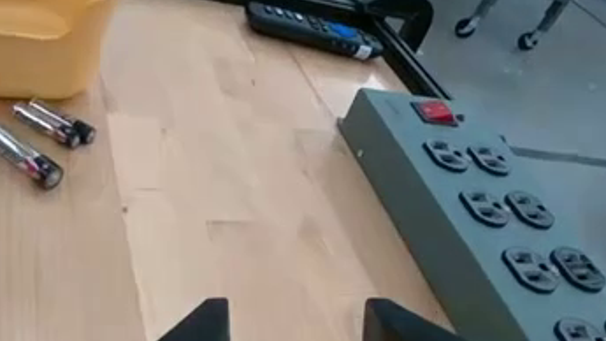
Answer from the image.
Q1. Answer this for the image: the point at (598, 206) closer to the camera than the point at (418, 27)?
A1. No

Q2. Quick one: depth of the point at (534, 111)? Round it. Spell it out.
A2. Two hundred ninety-seven centimetres

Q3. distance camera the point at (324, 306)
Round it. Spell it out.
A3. Thirty centimetres

